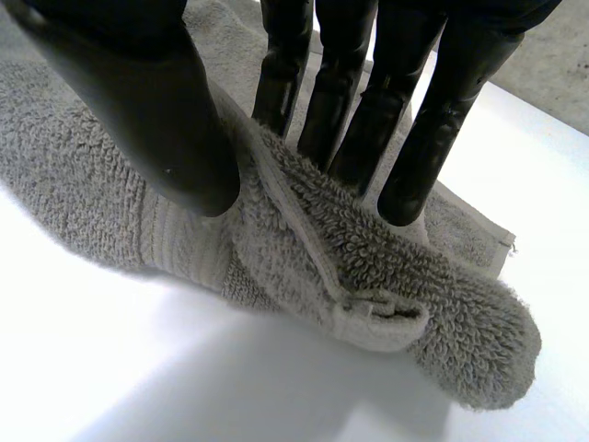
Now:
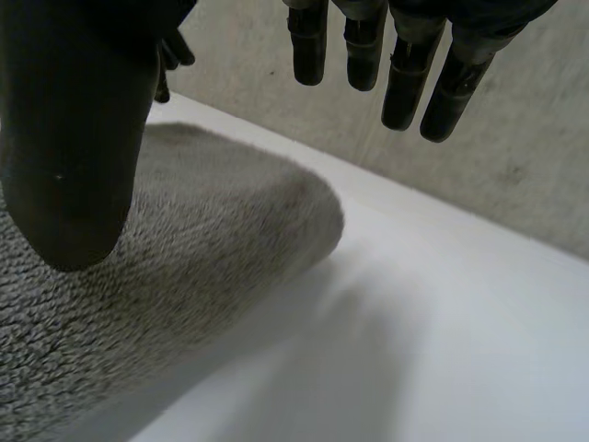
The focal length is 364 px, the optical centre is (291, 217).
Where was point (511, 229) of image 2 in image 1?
out of view
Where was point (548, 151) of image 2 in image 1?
out of view
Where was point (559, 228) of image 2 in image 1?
out of view
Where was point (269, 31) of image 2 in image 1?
out of view
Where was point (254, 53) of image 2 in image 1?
out of view
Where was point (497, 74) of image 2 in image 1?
out of view
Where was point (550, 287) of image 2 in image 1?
out of view
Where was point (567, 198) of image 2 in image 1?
out of view
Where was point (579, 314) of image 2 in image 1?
out of view
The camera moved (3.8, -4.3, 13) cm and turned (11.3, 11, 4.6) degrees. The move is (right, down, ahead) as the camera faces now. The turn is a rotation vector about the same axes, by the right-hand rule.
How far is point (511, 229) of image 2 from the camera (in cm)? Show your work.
In image 1: out of view, so can't triangulate
Depth by eye ≈ 50.7 cm
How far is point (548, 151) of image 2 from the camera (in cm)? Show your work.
In image 1: out of view, so can't triangulate
Depth by eye ≈ 46.7 cm
